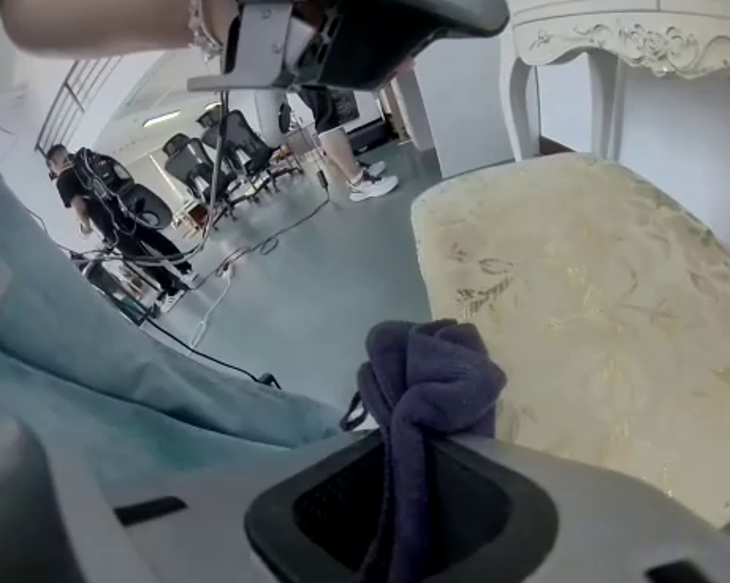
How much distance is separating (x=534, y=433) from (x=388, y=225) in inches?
42.36

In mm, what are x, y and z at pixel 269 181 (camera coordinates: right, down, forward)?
(-1211, -1373, 2848)

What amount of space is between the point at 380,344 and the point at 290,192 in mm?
2464

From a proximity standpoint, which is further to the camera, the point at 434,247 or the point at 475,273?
the point at 434,247

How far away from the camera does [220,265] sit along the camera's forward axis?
174.7 cm

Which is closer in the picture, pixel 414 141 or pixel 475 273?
pixel 475 273

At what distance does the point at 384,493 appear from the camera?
0.09 metres

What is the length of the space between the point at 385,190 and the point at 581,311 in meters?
1.35

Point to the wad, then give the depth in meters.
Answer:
(431,373), 0.099 meters

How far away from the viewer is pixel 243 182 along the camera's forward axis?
2.69 m

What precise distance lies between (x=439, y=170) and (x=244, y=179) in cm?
231.0

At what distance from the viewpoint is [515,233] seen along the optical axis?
14.5 cm

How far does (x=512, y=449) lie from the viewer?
0.214 ft

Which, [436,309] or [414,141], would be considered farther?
[414,141]

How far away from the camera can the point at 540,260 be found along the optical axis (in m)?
0.12

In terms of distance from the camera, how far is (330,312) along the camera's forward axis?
0.86m

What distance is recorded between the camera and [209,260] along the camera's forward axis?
198.7cm

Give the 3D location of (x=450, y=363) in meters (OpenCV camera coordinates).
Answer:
(0.038, 0.032, 0.099)
